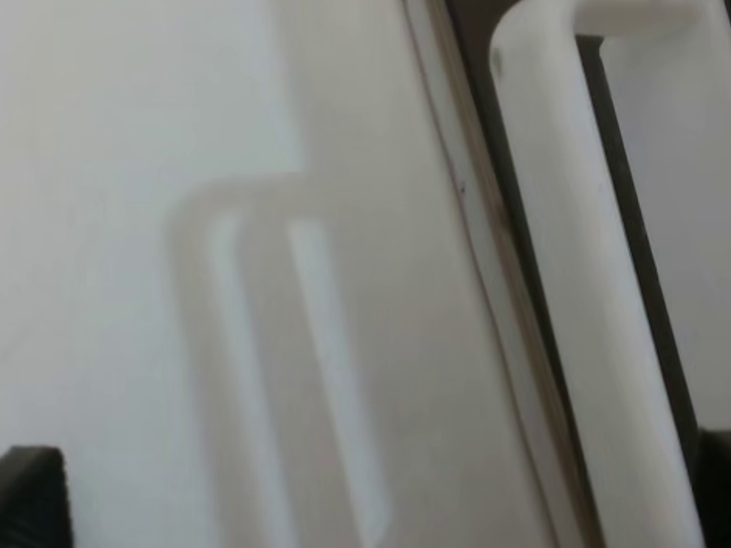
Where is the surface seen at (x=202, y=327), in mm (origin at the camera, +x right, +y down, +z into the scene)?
(-24, 8, 138)

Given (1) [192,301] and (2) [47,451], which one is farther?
(1) [192,301]

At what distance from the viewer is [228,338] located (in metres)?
0.14

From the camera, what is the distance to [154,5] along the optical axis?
14.9 cm

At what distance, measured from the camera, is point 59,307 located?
12.9cm

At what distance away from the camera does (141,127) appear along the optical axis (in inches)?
5.62

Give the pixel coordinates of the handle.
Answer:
[598, 277]

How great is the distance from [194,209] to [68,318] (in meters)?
0.03

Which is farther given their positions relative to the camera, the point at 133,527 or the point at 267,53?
the point at 267,53

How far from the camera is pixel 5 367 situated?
4.86 inches

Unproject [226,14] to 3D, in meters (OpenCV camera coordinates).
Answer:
(-0.023, -0.044, 0.156)

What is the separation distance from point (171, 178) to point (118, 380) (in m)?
0.03

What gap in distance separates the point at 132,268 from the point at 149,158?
18mm

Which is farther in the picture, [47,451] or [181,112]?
[181,112]

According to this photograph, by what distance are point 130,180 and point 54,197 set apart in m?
0.01

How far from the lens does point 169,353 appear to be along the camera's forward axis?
13.5 centimetres

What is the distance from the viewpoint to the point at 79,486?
124mm

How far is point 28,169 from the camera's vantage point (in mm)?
133
